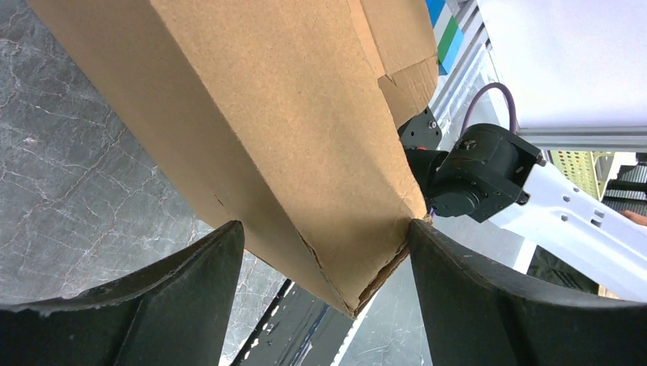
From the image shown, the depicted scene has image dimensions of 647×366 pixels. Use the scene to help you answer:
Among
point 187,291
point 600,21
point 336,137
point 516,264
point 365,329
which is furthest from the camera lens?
point 516,264

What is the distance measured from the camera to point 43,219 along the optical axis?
0.20 meters

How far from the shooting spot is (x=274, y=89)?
99 millimetres

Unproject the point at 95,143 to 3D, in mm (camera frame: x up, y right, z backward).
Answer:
(27, -154, -216)

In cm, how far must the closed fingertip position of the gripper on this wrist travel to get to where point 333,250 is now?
2.9

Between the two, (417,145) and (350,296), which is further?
(417,145)

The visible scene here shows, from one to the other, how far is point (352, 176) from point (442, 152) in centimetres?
26.8

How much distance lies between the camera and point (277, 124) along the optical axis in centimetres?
10.1

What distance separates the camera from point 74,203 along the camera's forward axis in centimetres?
21.2

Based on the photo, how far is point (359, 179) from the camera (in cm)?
12.4

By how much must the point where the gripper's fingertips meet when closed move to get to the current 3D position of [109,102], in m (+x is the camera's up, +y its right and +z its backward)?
(0.071, -0.139, -0.061)

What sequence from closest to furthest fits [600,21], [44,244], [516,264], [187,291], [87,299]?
[87,299] < [187,291] < [44,244] < [600,21] < [516,264]

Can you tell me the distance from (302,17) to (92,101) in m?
0.18

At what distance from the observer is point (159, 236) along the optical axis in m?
0.25

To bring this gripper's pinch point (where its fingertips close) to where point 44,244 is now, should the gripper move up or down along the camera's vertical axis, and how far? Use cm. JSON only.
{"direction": "down", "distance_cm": 1.9}

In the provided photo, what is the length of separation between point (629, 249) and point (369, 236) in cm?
27.4

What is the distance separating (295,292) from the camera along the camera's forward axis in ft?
1.11

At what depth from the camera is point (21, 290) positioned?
7.89 inches

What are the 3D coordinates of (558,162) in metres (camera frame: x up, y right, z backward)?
(0.051, 0.550, -0.782)

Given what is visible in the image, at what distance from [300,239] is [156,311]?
51 mm

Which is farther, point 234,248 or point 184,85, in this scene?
point 234,248

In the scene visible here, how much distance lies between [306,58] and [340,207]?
0.05 meters

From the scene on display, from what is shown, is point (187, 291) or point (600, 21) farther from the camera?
point (600, 21)

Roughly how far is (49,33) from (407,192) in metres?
0.23

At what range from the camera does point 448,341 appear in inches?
3.90

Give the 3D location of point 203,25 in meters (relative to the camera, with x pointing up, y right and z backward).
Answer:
(0.041, -0.033, -0.085)

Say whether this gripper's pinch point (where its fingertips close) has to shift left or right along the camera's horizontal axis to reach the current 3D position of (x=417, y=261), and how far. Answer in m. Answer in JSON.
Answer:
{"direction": "right", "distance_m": 0.037}
